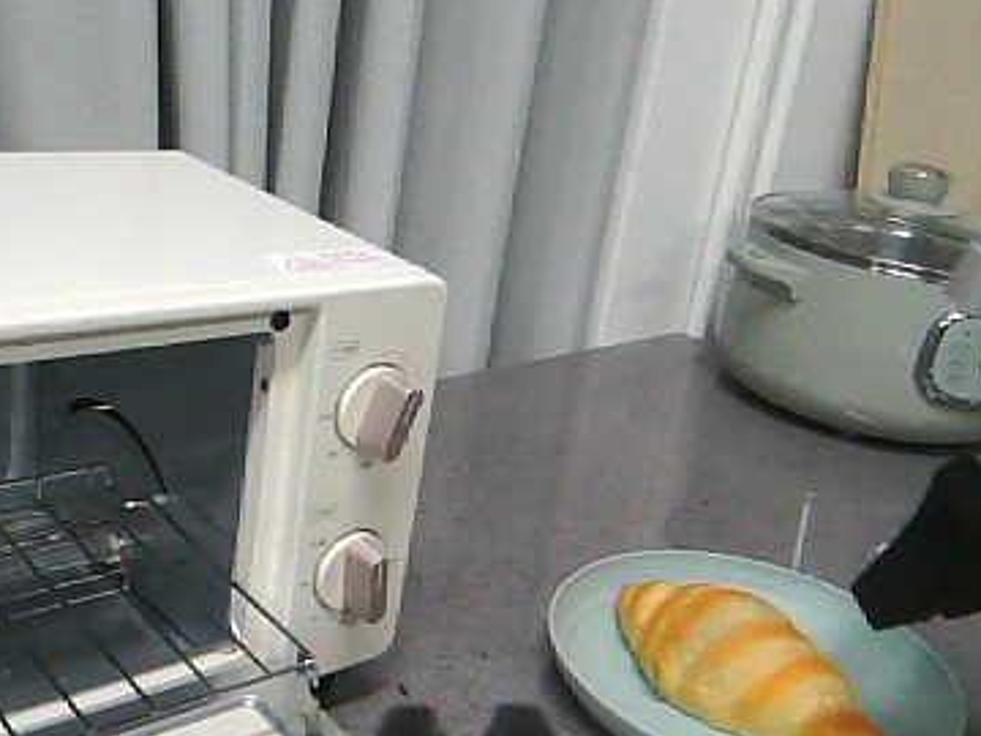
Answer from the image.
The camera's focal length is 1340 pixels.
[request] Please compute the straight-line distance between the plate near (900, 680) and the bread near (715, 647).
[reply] 0.122 m
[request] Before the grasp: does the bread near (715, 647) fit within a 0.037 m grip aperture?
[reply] no
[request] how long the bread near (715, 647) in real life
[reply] 0.143 m
